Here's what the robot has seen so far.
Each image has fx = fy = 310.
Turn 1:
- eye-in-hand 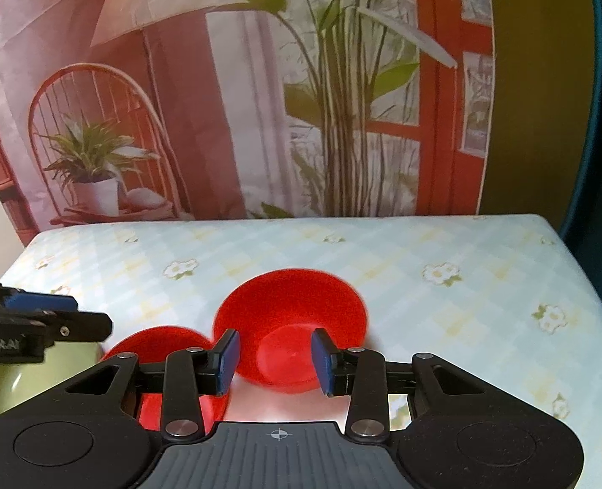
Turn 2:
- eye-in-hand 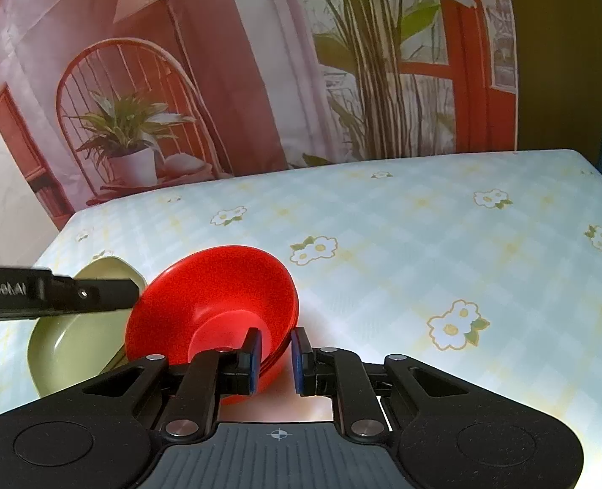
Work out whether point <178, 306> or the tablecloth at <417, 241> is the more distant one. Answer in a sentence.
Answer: Of point <178, 306> and the tablecloth at <417, 241>, the one with the larger depth is the tablecloth at <417, 241>.
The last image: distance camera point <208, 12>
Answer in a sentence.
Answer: The camera is separated from point <208, 12> by 0.370 metres.
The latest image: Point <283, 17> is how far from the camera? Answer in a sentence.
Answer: The distance between the camera and point <283, 17> comes out to 0.368 metres.
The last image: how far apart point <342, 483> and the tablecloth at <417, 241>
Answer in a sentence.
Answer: The estimated distance from the tablecloth at <417, 241> to point <342, 483> is 0.260 metres.
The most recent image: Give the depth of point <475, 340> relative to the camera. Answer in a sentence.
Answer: Relative to the camera, point <475, 340> sits at a depth of 0.188 metres.
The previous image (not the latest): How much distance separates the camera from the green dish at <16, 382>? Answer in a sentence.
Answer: The distance from the camera to the green dish at <16, 382> is 0.212 metres.
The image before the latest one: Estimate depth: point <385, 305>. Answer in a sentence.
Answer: The distance between the lens and point <385, 305> is 0.301 metres.
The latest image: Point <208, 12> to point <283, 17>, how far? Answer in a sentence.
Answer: The 3D distance between point <208, 12> and point <283, 17> comes to 0.117 metres.
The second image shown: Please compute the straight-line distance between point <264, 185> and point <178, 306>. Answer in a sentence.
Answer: The Euclidean distance from point <264, 185> to point <178, 306> measures 0.275 metres.
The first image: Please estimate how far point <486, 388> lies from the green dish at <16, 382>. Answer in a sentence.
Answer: Taking depth into account, point <486, 388> and the green dish at <16, 382> are 0.399 metres apart.
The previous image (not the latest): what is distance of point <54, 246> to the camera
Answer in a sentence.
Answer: The distance from the camera to point <54, 246> is 0.471 metres.
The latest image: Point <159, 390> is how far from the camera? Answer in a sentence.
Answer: From the lens, point <159, 390> is about 0.070 metres away.
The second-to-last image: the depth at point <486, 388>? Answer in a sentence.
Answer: The estimated depth of point <486, 388> from the camera is 0.065 metres.
